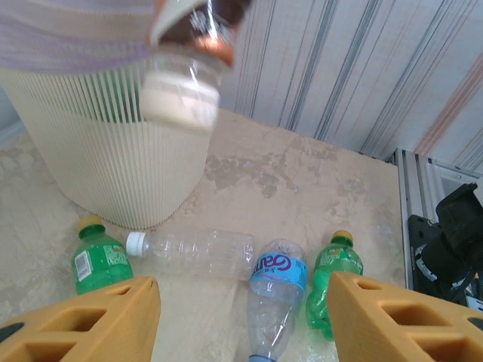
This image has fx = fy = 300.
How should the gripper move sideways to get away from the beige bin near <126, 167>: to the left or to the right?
right

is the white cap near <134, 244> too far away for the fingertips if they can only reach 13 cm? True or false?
true

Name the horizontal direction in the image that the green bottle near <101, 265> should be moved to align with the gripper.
right

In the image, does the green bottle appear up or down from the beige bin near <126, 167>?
down

